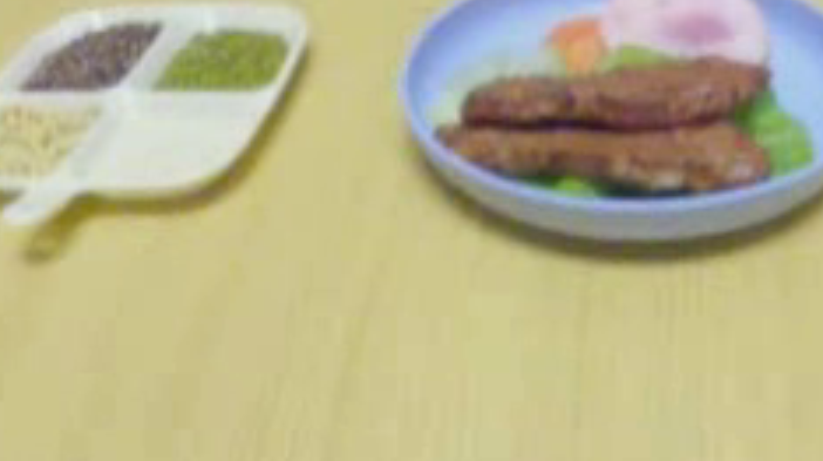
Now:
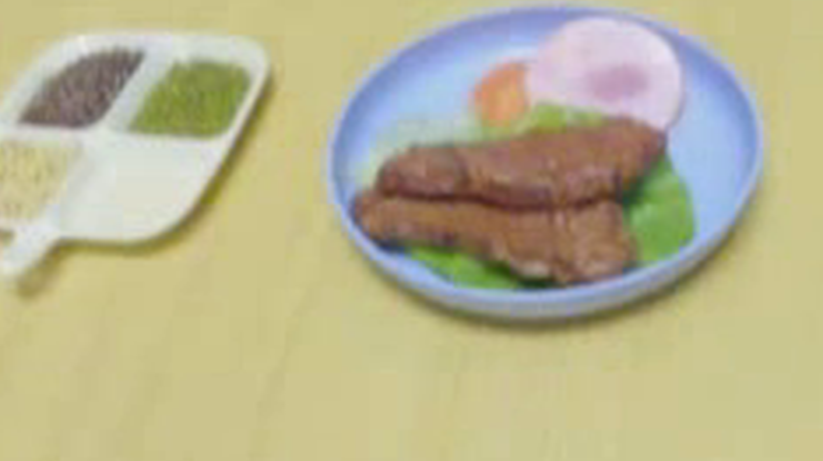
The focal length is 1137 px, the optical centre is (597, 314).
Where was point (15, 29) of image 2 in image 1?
[10, 13]
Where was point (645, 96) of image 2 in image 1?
[732, 40]
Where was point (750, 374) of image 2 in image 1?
out of view
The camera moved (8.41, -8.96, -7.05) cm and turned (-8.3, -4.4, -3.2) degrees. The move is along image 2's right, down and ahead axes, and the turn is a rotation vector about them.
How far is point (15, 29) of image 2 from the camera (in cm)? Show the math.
In image 1: (10, 13)
Lens distortion: too large to triangulate
Depth by eye: about 63.2 cm
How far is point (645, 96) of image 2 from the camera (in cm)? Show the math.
In image 1: (732, 40)
Lens distortion: too large to triangulate
Depth by eye: about 54.5 cm
